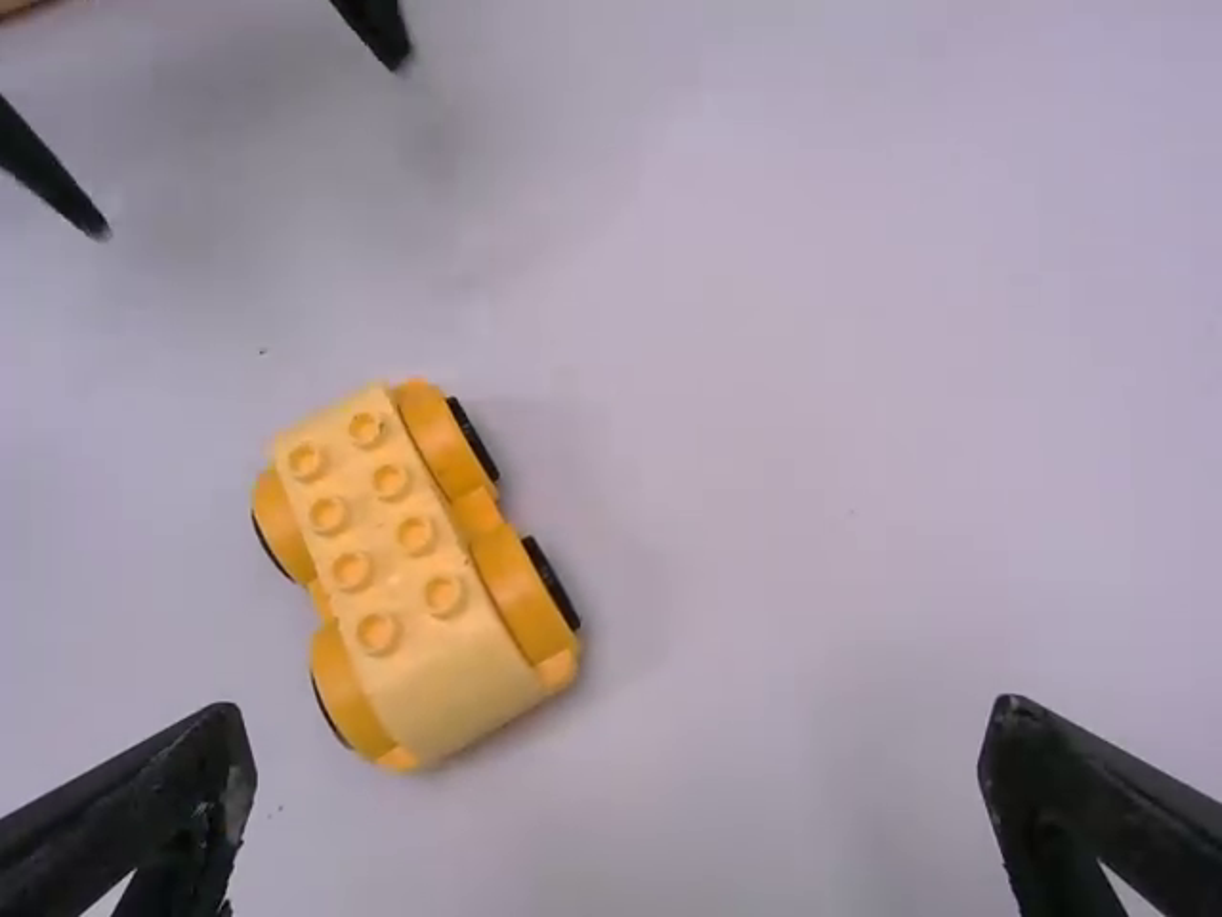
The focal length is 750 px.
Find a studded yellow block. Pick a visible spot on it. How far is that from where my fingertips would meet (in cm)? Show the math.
Where the fingertips would meet: pixel (618, 742), depth ≈ 9.5 cm
Studded yellow block: pixel (447, 635), depth ≈ 16.1 cm
Forward = object depth - fingertip depth = 16.1 - 9.5 = 6.6 cm
Right of the fingertips ≈ -3.6 cm
Down from the fingertips ≈ 0.1 cm
Total distance = √(forward² + right² + down²) = √(6.6² + (-3.6)² + 0.1²) = 7.5 cm
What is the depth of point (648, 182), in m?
0.260
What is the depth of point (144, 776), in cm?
7.4
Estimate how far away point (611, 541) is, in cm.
20.7
